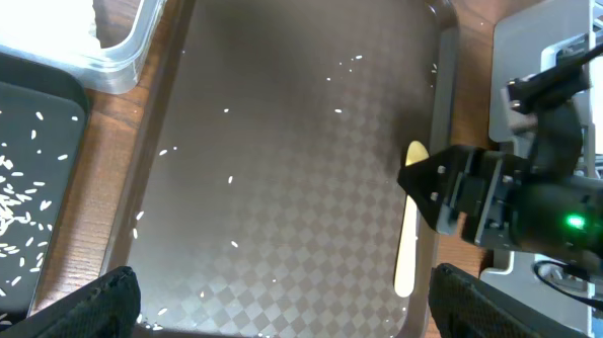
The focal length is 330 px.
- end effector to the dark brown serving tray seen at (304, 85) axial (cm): 25.1
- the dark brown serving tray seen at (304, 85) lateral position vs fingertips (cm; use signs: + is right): 2.3
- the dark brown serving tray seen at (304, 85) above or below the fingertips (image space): above
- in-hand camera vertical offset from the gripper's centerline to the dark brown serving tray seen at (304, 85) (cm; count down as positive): -0.2
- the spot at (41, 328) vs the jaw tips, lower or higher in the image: lower
